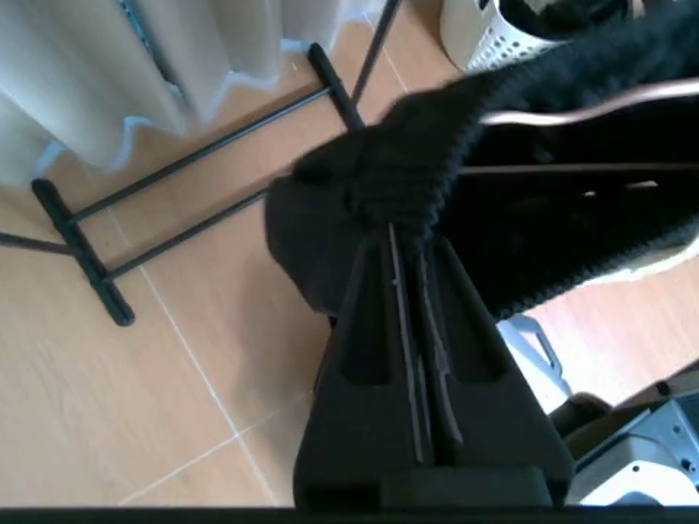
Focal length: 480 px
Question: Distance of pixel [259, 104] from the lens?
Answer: 127.3 cm

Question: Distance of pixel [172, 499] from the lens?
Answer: 117.2 cm

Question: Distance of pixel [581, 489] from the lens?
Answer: 38.9 cm

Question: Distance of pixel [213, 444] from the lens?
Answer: 120.4 cm

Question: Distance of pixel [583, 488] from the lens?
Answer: 39.0 cm

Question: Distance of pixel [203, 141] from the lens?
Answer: 124.7 cm

